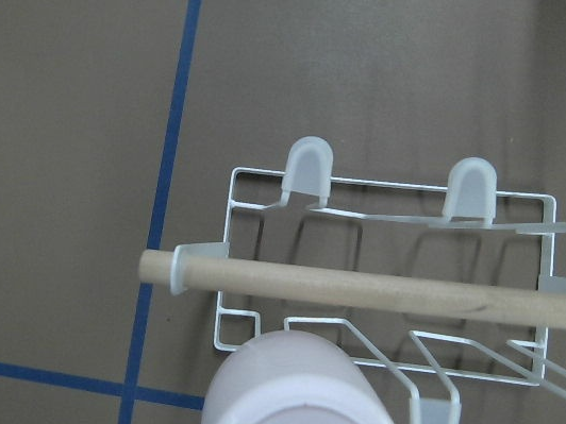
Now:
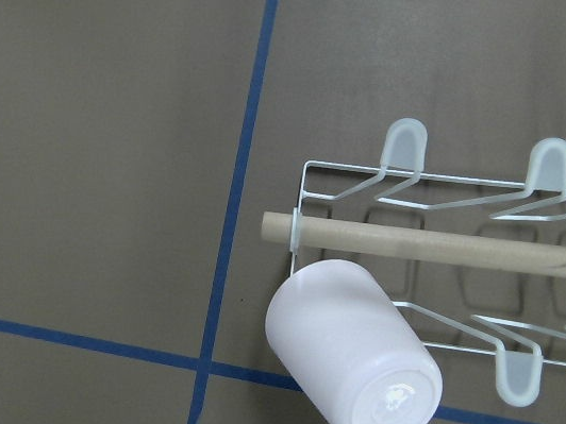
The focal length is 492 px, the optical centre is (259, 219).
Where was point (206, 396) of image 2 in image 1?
[132, 423]
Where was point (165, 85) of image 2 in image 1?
[81, 85]
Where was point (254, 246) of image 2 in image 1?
hidden
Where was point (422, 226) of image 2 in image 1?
[360, 236]
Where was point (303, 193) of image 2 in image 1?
[231, 203]
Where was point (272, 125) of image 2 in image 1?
[199, 128]
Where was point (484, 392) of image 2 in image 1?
hidden
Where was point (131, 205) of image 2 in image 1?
[46, 218]
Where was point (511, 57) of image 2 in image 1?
[454, 51]
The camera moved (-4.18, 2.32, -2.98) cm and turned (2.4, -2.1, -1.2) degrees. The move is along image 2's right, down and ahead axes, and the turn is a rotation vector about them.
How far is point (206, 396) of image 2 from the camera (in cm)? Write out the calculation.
Same point in image 1: (132, 423)
Lens distortion: small
Corrected for the turn = (132, 423) rotated by (-2.4, 2.1, 1.2) degrees = (144, 443)
Disparity in x = 144 − 206 = -62 px
Pixels from centre = 144 − 259 = -115 px
Depth = (focal length × move right − pixels from centre × move ahead) ÷ disparity = (492 × (-4.18) − (-115) × (-2.98)) ÷ (-62) = (-2056.56 − 342.7) ÷ (-62) = -2399.26 ÷ (-62) = 38.7 cm
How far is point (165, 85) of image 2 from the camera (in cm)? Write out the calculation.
Same point in image 1: (81, 85)
Lens distortion: small
Corrected for the turn = (81, 85) rotated by (-2.4, 2.1, 1.2) degrees = (105, 105)
Disparity in x = 105 − 165 = -60 px
Pixels from centre = 105 − 259 = -154 px
Depth = (focal length × move right − pixels from centre × move ahead) ÷ disparity = (492 × (-4.18) − (-154) × (-2.98)) ÷ (-60) = (-2056.56 − 458.92) ÷ (-60) = -2515.48 ÷ (-60) = 41.9 cm
